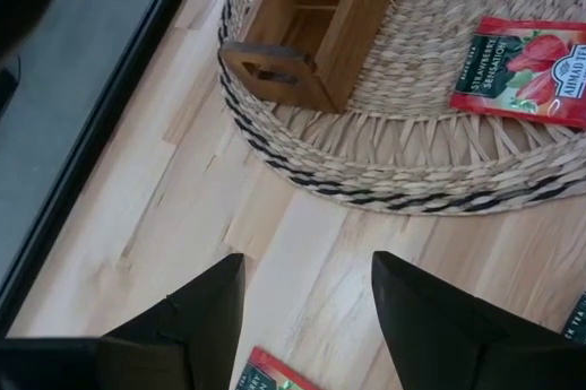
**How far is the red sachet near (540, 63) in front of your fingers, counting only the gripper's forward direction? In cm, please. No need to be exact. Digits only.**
13

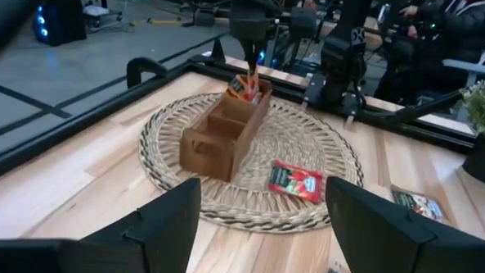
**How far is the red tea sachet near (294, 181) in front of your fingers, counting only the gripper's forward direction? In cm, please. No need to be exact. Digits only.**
25

